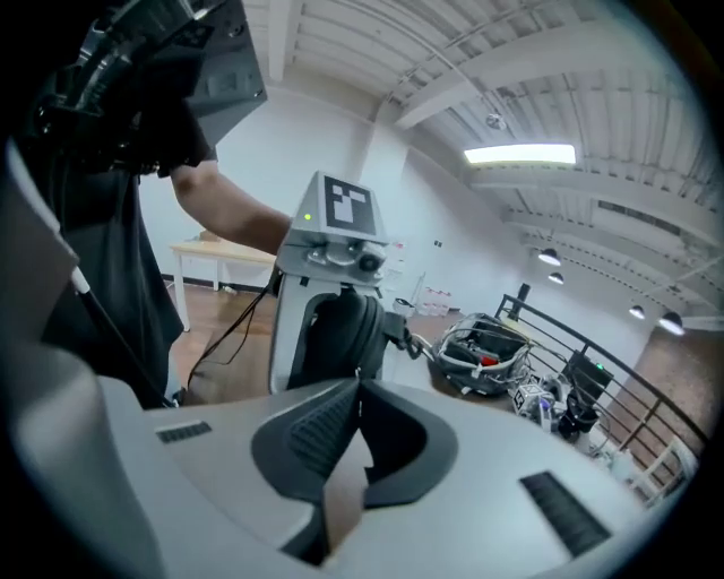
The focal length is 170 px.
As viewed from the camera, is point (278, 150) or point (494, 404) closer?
point (494, 404)

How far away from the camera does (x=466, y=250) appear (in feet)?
10.553

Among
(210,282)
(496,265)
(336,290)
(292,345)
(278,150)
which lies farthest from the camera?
(496,265)

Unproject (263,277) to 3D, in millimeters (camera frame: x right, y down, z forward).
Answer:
(-1338, -139, 2182)

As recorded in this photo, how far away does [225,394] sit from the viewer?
0.775 ft

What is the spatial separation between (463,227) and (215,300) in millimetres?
4250

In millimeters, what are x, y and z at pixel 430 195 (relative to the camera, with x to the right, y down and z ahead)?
(1163, -1522, 2486)

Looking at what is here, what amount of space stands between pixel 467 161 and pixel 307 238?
11.872ft

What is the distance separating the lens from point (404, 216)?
8.139ft

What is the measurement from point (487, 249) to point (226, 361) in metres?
4.698

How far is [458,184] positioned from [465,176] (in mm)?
191

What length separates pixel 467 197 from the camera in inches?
107.87

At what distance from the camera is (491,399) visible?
1.280 ft

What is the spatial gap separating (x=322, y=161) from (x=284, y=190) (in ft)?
1.970

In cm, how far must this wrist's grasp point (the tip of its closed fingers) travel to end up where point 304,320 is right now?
4.5

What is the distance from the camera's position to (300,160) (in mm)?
1722

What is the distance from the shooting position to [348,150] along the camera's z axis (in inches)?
72.48

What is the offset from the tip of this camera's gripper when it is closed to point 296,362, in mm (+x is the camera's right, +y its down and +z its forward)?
(-36, -1, 2)

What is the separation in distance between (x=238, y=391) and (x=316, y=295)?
0.303 metres

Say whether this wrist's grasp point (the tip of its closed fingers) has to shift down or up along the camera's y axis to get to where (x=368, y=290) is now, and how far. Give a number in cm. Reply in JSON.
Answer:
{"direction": "up", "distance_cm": 5.1}

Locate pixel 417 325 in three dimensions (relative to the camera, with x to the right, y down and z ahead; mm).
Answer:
(961, 618, 2692)

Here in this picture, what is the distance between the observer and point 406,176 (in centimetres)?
224.4

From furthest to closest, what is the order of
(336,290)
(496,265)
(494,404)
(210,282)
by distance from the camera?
(496,265)
(210,282)
(494,404)
(336,290)

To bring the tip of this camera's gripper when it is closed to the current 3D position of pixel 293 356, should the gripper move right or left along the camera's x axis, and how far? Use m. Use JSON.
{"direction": "left", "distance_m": 0.038}

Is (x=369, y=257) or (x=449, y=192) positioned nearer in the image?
(x=369, y=257)

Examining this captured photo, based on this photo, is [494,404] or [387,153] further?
[387,153]

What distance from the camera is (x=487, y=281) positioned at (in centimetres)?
387.1
